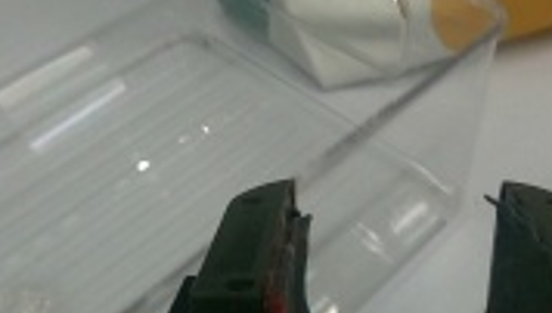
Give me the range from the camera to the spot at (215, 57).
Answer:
301 millimetres
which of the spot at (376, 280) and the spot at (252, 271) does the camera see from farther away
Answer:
The spot at (376, 280)
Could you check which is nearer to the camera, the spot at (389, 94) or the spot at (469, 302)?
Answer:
The spot at (469, 302)
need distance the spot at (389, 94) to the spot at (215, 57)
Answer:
79 millimetres
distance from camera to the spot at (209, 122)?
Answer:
273 millimetres
